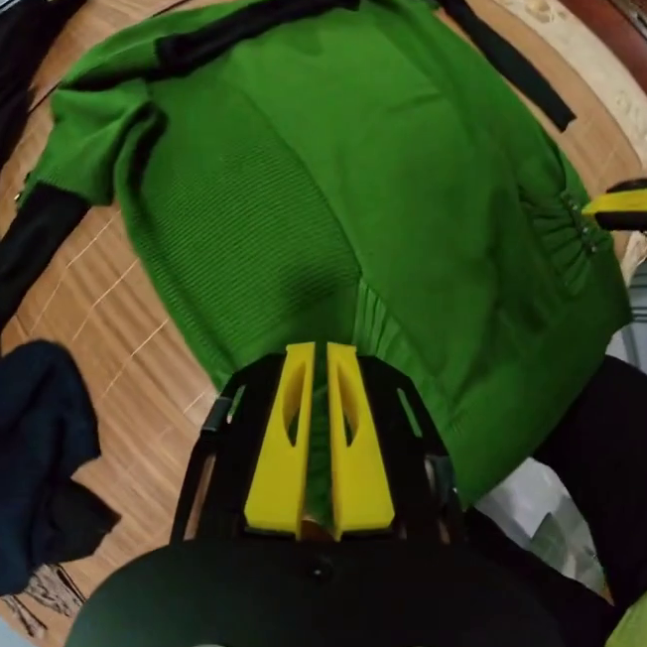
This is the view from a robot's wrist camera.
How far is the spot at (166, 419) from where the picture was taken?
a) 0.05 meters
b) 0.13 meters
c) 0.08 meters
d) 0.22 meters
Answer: d) 0.22 meters
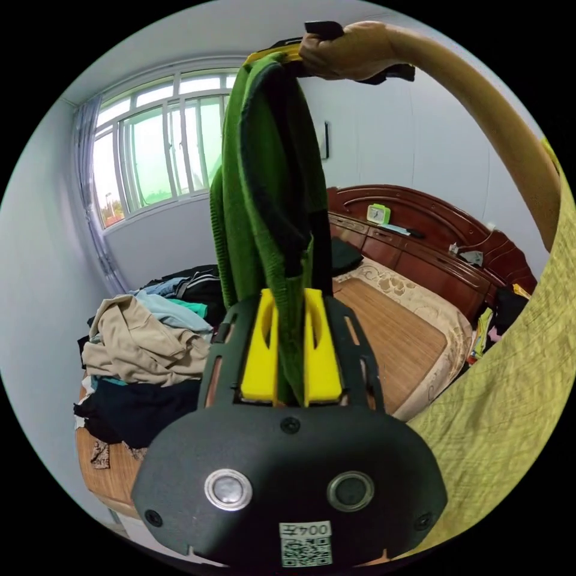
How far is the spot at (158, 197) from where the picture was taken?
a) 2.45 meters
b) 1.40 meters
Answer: b) 1.40 meters
